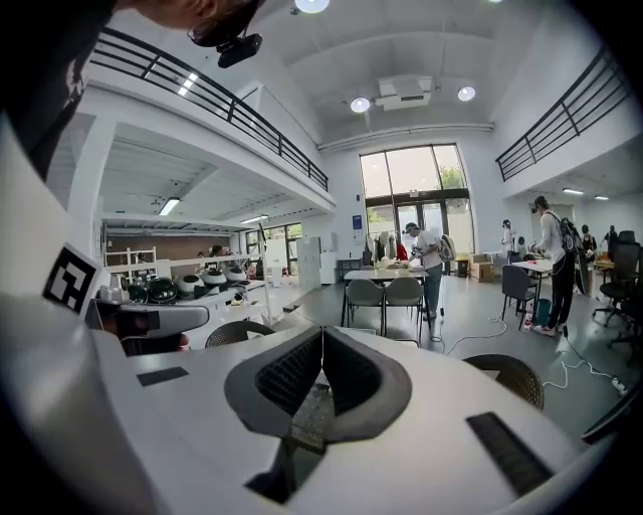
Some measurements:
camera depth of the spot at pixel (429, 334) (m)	1.55
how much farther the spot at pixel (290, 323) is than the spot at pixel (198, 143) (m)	1.11
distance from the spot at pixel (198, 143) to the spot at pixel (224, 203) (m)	2.81
